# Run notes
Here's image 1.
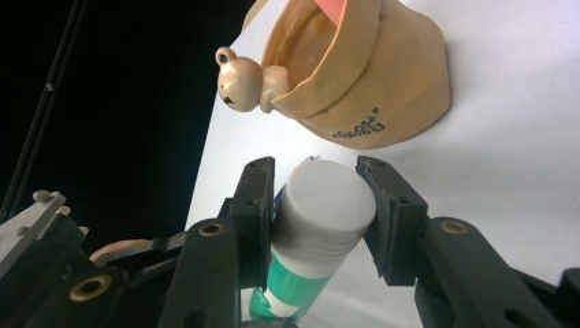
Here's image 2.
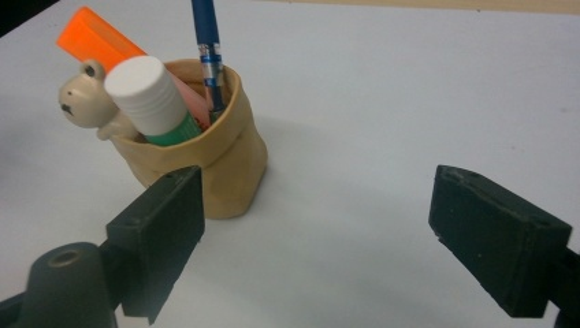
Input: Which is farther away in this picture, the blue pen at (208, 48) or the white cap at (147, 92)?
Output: blue pen
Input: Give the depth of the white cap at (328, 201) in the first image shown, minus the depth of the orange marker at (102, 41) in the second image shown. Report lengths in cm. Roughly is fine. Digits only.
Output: -6
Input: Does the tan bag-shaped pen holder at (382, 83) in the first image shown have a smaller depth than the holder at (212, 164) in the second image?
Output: Yes.
